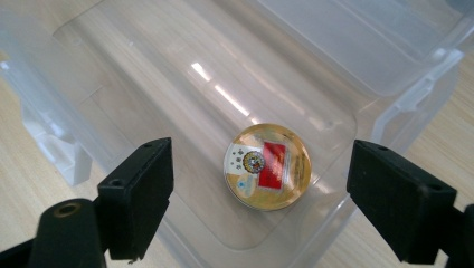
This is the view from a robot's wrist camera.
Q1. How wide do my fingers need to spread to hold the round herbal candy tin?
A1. 2.8 inches

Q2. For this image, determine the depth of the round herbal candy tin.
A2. 7.9 inches

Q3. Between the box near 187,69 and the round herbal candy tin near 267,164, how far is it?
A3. 5.1 inches

